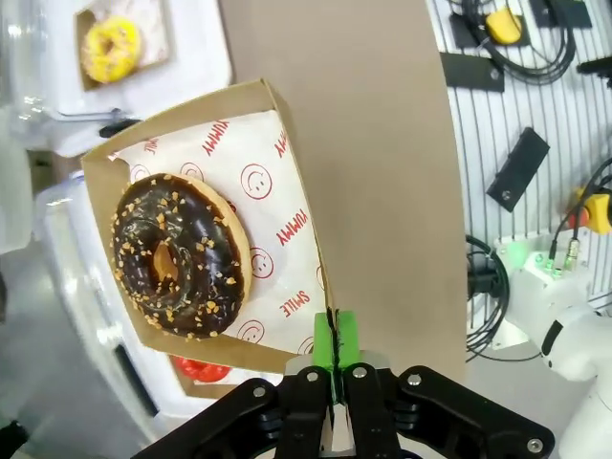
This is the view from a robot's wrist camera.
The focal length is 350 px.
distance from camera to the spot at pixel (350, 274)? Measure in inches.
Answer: 18 inches
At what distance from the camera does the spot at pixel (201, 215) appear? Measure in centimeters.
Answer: 15 centimeters
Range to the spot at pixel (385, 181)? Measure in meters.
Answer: 0.42 meters
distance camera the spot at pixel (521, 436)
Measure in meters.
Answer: 0.07 meters
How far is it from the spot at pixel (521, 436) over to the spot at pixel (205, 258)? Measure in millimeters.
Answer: 140 millimeters
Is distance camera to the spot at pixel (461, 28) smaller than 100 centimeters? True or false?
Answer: true
